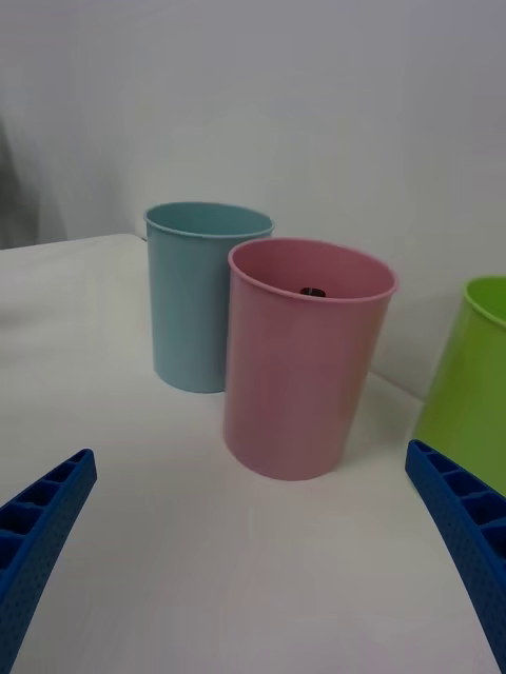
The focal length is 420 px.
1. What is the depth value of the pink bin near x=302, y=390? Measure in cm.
approximately 38.5 cm
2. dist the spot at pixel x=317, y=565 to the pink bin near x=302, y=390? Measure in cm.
approximately 15.6 cm
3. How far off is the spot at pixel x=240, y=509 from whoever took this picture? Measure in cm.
approximately 41.1 cm
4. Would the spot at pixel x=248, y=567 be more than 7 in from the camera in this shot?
yes
